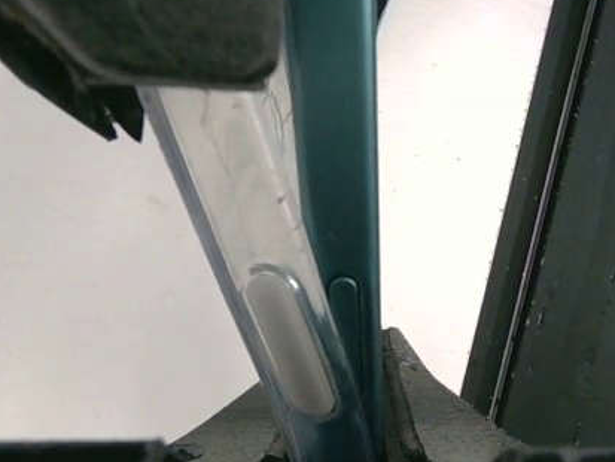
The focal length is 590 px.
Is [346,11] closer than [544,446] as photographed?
Yes

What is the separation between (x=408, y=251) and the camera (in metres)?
0.396

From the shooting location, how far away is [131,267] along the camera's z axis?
380mm

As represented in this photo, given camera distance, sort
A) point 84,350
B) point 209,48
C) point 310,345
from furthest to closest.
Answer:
1. point 84,350
2. point 310,345
3. point 209,48

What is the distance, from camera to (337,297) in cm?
7.3

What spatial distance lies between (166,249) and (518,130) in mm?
251

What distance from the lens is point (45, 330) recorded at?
0.377m

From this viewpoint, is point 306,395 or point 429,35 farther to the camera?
point 429,35

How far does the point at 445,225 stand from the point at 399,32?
131mm

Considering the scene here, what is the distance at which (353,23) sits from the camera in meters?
0.065

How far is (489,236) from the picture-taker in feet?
1.313

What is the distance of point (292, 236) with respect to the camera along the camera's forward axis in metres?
0.069

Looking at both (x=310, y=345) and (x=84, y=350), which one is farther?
(x=84, y=350)

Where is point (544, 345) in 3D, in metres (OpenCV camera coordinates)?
(0.171, 0.082, 0.406)

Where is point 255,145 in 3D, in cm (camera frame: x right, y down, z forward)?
(-0.6, -0.9, 6.6)

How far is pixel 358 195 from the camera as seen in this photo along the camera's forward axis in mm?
68

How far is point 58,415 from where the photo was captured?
1.244 ft

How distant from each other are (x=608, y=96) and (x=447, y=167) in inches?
5.07

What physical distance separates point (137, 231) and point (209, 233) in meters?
0.325

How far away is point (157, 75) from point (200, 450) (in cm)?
4.6

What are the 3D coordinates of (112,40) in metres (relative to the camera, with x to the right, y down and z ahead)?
(-0.016, -0.015, 0.050)

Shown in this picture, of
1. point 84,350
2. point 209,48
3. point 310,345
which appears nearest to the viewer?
point 209,48

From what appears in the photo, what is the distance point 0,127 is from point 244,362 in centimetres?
20.8
